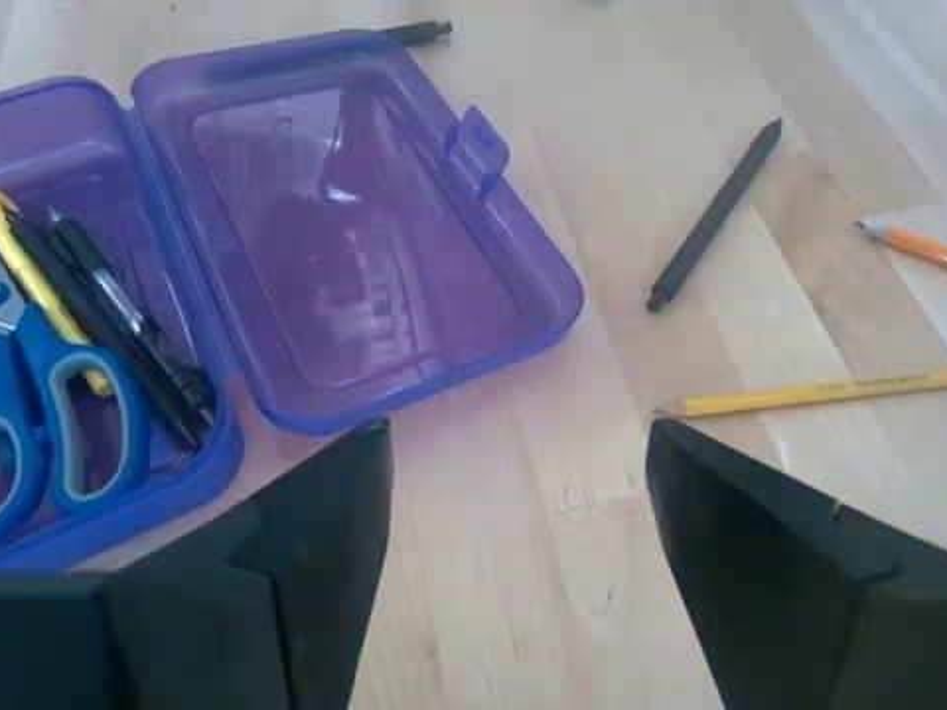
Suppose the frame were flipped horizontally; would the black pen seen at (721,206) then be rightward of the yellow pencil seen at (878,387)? yes
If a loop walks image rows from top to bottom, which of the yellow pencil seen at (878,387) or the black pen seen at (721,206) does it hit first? the black pen
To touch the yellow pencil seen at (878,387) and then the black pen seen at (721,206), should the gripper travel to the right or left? left
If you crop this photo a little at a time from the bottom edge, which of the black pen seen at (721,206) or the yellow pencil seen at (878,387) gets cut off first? the yellow pencil
